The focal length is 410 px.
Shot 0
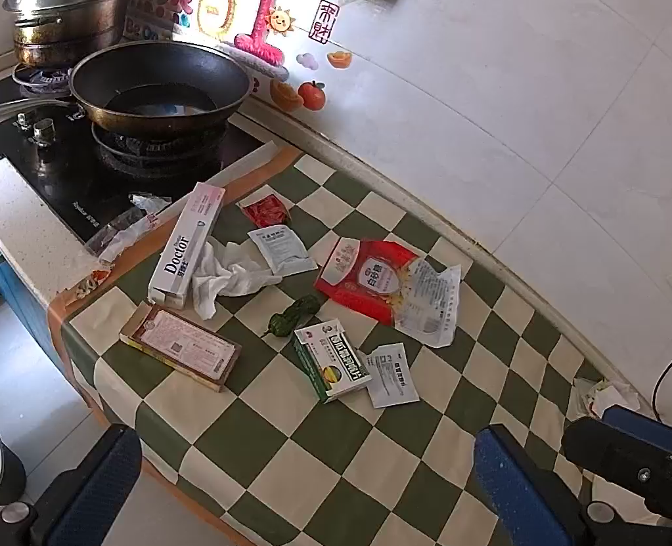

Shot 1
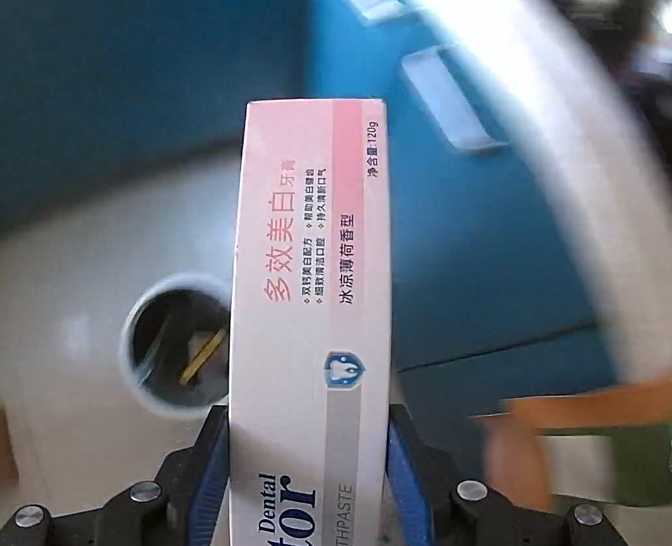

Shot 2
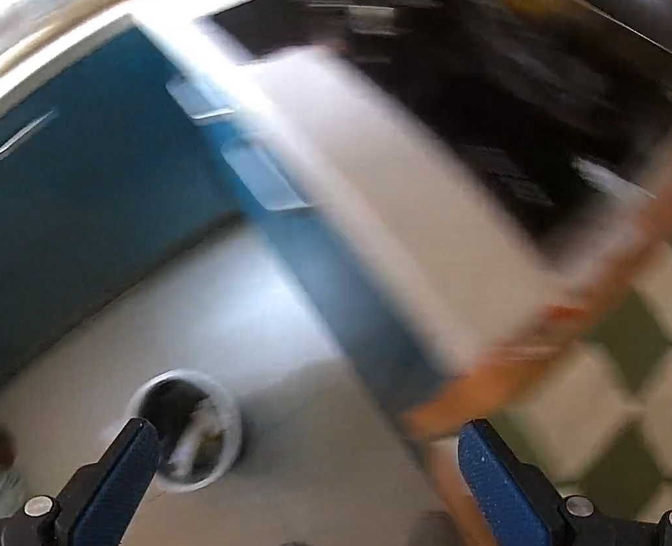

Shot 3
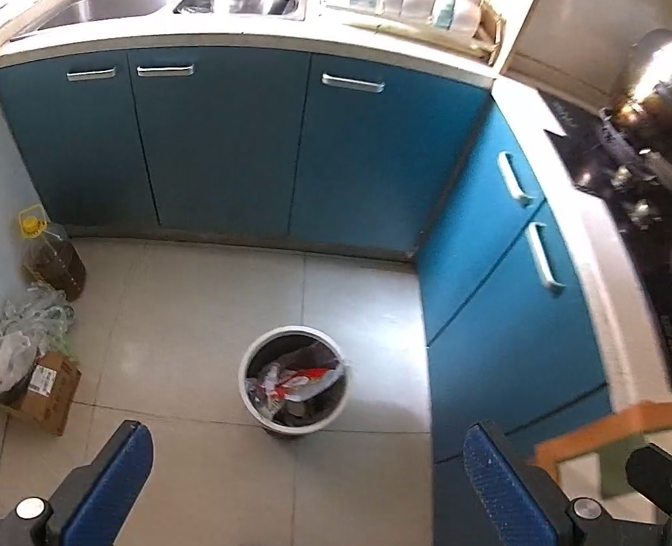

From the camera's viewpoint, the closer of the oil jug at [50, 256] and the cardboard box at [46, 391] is the cardboard box.
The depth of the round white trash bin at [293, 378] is 34.1 inches.
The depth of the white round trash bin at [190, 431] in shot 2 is 30.7 inches.
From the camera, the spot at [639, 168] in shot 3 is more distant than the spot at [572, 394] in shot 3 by 4.9 inches.
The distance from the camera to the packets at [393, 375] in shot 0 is 21.6 inches.
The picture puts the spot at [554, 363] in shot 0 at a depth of 27.8 inches.
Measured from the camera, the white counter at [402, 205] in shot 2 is 12.6 inches away.
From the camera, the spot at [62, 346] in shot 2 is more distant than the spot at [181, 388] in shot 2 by 8.3 inches.
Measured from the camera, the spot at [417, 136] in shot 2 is 13.9 inches away.
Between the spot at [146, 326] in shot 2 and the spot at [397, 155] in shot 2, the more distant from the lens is the spot at [146, 326] in shot 2.
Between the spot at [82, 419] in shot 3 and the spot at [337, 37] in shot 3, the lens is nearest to the spot at [337, 37] in shot 3.
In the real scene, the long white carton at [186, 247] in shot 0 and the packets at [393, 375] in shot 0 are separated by 13.1 inches, point to point.
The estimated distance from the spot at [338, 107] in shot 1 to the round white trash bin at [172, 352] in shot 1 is 27.7 inches.
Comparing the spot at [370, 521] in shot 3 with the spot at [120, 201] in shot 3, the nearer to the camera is the spot at [370, 521] in shot 3.
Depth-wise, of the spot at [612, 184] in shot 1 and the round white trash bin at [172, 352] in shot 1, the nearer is the spot at [612, 184] in shot 1.
